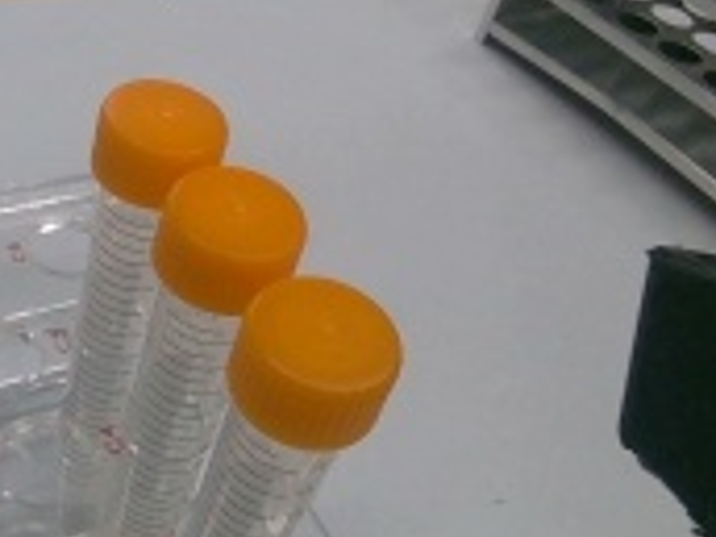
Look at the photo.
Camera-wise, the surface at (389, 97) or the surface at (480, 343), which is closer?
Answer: The surface at (480, 343) is nearer the lens.
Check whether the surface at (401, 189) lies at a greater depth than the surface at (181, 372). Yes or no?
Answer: Yes.
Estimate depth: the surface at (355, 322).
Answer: 4.7 in from the camera.
